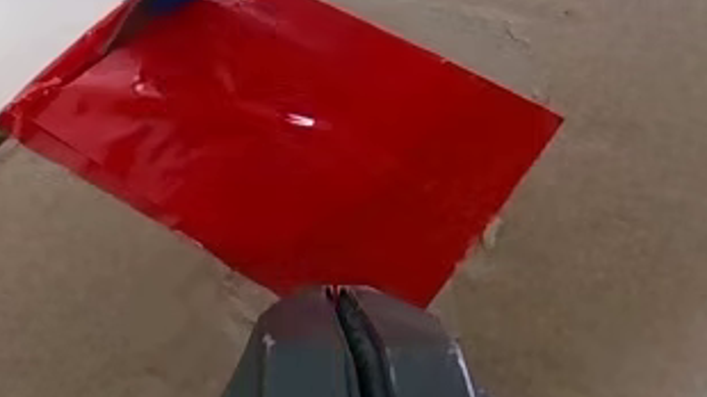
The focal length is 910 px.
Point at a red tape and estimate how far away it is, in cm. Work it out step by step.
Pixel: (324, 154)
Edges: (81, 38), (481, 234)
Span in pixels = √((481 - 81)² + (234 - 38)²) = 445 px
Actual span ≈ 6.2 cm
Distance from the camera = focal length × actual span / span in pixels = 910 × 6.2 / 445 = 12.7 cm
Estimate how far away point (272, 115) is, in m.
0.120
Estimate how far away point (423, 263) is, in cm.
11.0
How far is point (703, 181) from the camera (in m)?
0.117
